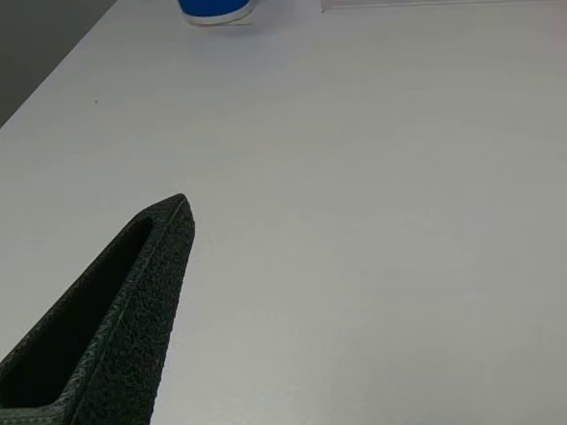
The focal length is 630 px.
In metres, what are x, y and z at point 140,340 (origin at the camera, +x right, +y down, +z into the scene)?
(-0.021, 0.019, 0.098)

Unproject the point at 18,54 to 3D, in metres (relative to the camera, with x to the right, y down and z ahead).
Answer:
(-0.346, -0.211, 0.915)

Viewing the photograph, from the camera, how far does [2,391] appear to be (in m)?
0.082

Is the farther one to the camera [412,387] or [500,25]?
[500,25]

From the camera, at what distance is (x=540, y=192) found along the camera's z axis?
0.325 meters

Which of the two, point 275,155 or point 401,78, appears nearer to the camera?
point 275,155

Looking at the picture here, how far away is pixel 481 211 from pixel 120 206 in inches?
8.13

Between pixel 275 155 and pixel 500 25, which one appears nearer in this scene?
pixel 275 155

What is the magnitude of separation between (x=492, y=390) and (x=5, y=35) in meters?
0.846

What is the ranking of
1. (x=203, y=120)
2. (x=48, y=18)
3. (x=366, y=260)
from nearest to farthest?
1. (x=366, y=260)
2. (x=203, y=120)
3. (x=48, y=18)

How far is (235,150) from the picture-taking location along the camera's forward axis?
407 millimetres

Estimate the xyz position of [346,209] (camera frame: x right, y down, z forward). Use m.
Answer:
(0.036, -0.002, 0.344)

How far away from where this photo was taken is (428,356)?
259 mm

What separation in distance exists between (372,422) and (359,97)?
9.93 inches

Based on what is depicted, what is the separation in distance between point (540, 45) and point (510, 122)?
10.9 cm

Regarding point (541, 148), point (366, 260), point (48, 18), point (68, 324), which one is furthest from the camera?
point (48, 18)

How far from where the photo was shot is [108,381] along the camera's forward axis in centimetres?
8.8

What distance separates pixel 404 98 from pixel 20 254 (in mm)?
250

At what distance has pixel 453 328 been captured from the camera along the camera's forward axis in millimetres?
268

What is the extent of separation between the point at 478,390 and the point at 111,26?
0.482 m

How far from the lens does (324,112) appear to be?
42.5 centimetres

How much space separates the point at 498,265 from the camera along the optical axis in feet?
0.955

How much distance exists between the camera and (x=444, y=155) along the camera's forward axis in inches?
14.40
